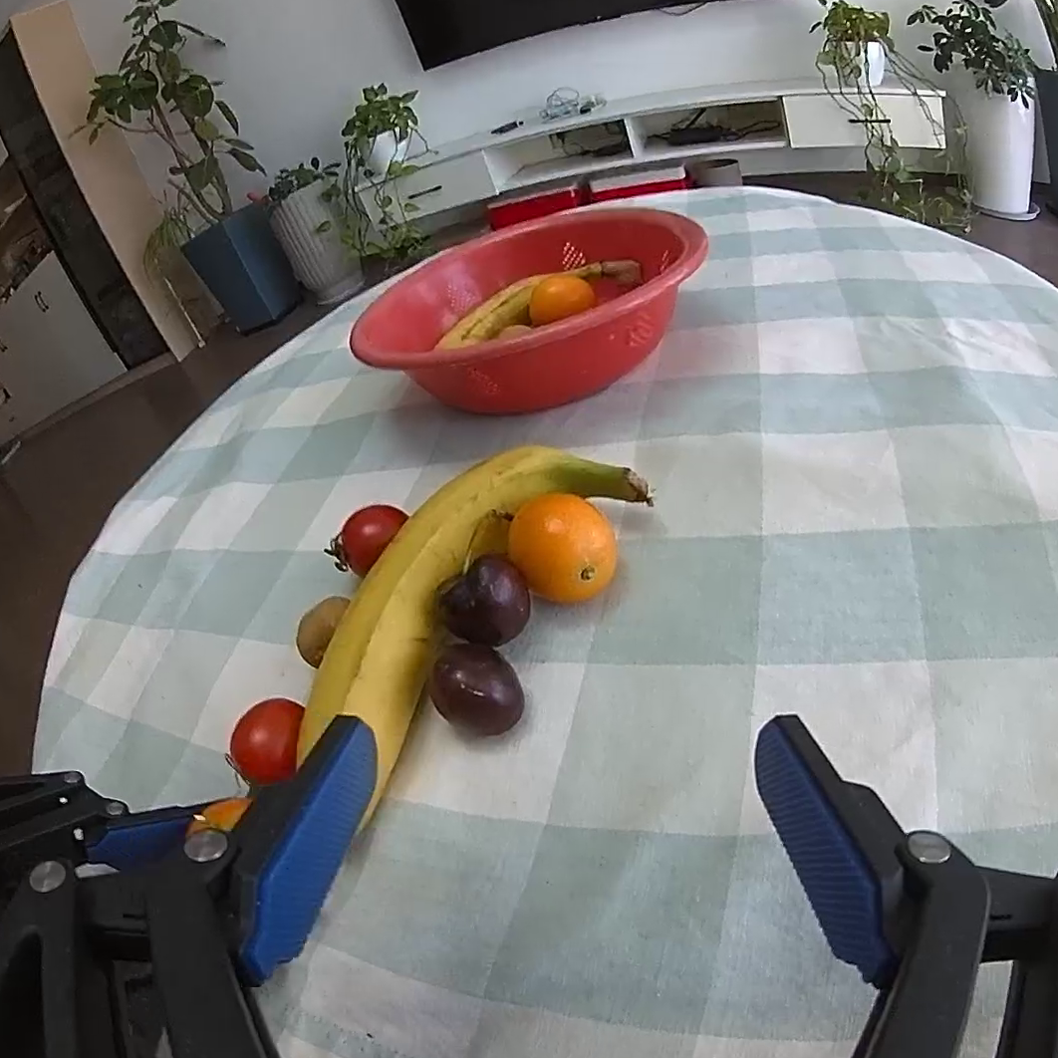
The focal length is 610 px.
Measure the width of the small orange located at x=562, y=543 from the image. (Unit: cm)
3.5
Which one is closer up, the small orange located at x=562, y=543 or the red bowl?
small orange
How far does the banana located at x=374, y=669 lie from the point of view of this shot? (Unit: cm)
17.6
